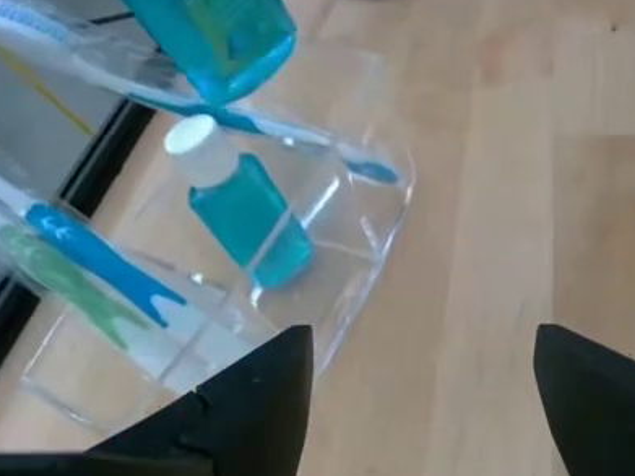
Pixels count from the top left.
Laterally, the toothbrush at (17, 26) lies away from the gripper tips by 13.7 centimetres left.
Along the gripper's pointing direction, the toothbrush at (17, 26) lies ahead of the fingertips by 10.4 centimetres.
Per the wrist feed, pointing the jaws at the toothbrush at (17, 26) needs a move up.
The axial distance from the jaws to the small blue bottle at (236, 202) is 12.0 centimetres.
